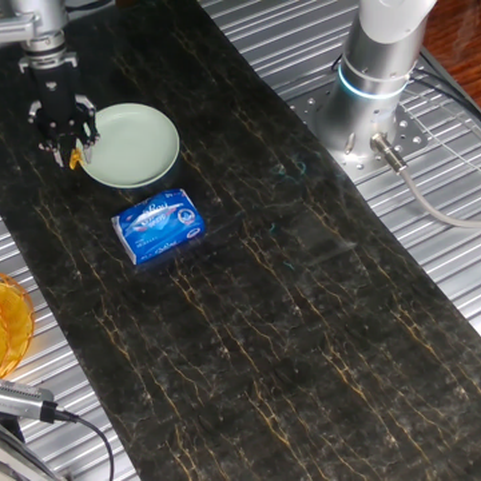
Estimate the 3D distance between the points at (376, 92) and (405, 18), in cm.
17.4
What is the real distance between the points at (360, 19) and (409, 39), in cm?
8.3
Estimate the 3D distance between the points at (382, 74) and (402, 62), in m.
0.037
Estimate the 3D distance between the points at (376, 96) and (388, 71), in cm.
6.2
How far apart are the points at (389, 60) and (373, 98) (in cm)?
9.0
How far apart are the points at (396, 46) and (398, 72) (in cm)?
6.8
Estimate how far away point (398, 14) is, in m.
0.910
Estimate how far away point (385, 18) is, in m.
0.929
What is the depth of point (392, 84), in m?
1.054
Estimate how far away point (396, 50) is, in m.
0.980
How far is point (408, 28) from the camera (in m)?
0.933
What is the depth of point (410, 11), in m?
0.897
